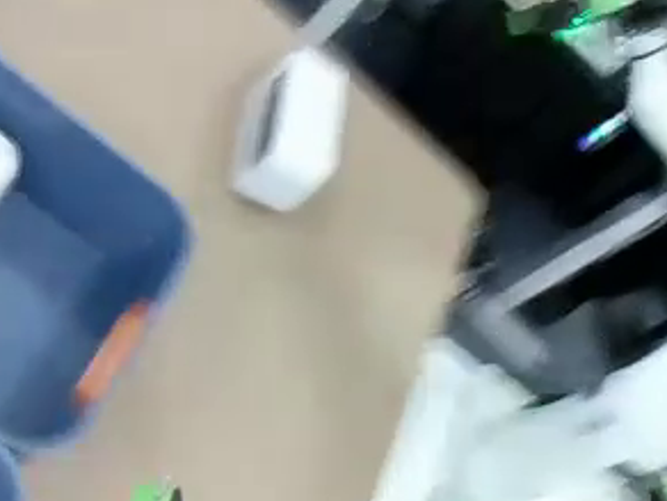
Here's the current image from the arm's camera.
Q1. Of the two, the surface at (x=250, y=316) and the surface at (x=485, y=78), which one is farther back?
A1. the surface at (x=485, y=78)

Q2. Tell me the distance from the viewpoint to the surface at (x=250, y=12).
A2. 821 mm

Q3. Please tell me the depth of the surface at (x=366, y=42) as seen from the camera.
A3. 2229 mm

Q4. In the actual world, the surface at (x=592, y=5) is how far from the surface at (x=250, y=316)?
A4. 414 mm

Q5. Quick one: depth of the surface at (x=592, y=5)?
A5. 712 mm

Q6. Tell me the distance from the viewpoint to the surface at (x=446, y=225).
A6. 847 mm

